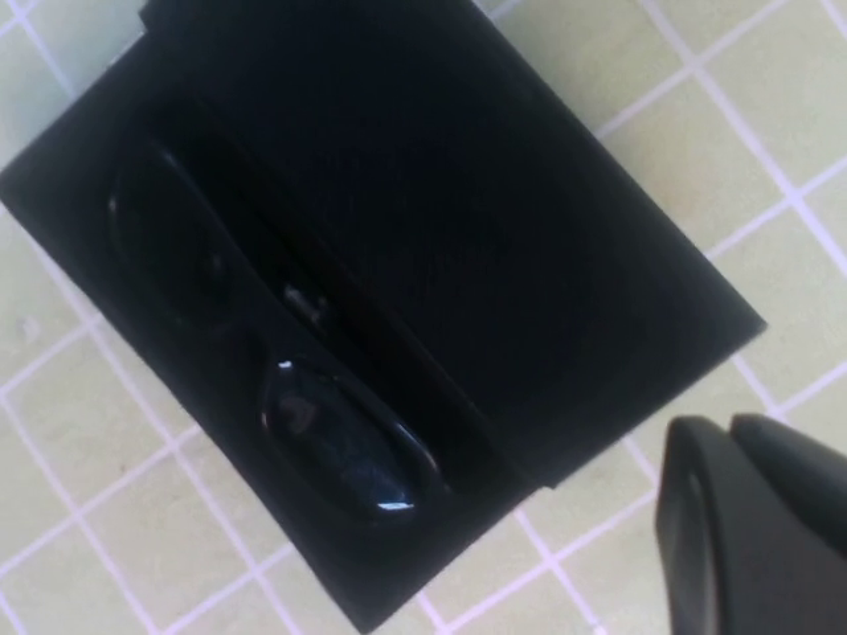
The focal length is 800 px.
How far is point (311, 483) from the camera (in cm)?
21.8
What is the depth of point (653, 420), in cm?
24.3
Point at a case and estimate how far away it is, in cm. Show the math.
Pixel: (437, 225)
Opposite edges: (177, 397), (549, 89)
Apparent size = sqrt((549 - 177)^2 + (397 - 89)^2) = 483 px
True size ≈ 13.0 cm
Distance = focal length * true size / apparent size = 800 * 13.0 / 483 = 21.5 cm
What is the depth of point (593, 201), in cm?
19.1
